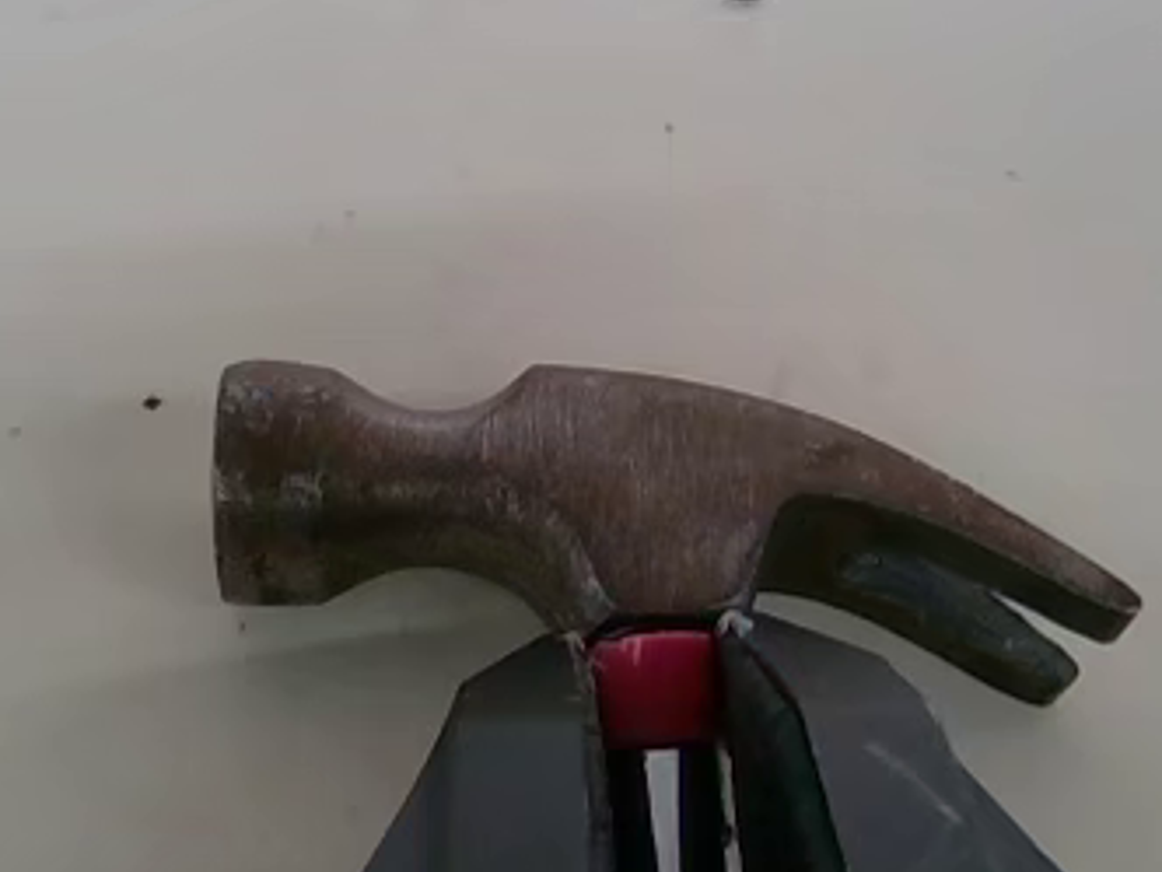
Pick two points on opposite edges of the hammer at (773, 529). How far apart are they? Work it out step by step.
Real size: about 6.8 cm
Opposite edges: (216, 461), (1108, 571)
Apparent size = sqrt((1108 - 216)^2 + (571 - 461)^2) = 899 px
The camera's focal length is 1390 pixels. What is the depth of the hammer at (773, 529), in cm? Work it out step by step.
Distance from the camera = focal length * real size / apparent size = 1390 * 6.8 / 899 = 10.5 cm
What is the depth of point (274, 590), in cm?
10.6
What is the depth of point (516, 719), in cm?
8.5
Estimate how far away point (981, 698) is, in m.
0.112
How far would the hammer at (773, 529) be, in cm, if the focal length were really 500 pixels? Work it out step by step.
Distance from the camera = focal length * real size / apparent size = 500 * 6.8 / 899 = 3.8 cm
